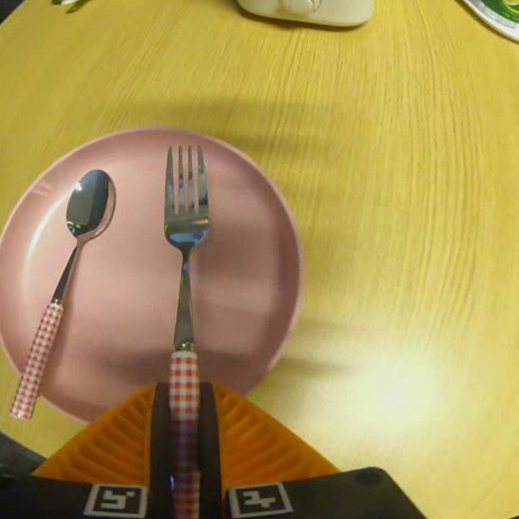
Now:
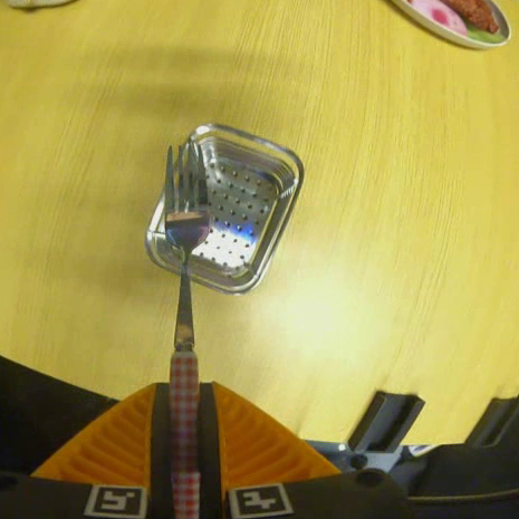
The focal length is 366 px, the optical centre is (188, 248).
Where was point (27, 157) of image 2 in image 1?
[379, 247]
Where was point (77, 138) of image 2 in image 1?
[453, 224]
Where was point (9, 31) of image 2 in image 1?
[262, 48]
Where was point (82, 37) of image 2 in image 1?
[394, 77]
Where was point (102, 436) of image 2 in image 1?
on the gripper
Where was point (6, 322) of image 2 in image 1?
hidden
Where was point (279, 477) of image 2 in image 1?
on the gripper
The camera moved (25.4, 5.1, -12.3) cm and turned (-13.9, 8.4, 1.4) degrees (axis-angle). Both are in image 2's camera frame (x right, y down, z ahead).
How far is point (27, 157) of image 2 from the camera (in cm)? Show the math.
In image 1: (379, 247)
Lens distortion: too large to triangulate
Estimated depth ≈ 34.1 cm
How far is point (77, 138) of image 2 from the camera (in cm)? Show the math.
In image 1: (453, 224)
Lens distortion: too large to triangulate
Estimated depth ≈ 33.4 cm
